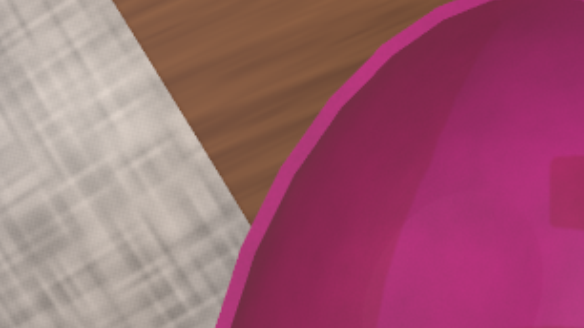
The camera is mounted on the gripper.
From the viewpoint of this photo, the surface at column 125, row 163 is 143 millimeters away.
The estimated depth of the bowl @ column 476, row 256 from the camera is 170 millimeters.
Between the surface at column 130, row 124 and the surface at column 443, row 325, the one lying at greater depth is the surface at column 443, row 325.
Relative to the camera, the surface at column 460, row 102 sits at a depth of 148 millimeters.
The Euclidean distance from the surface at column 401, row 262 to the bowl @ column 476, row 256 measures 31 millimeters.
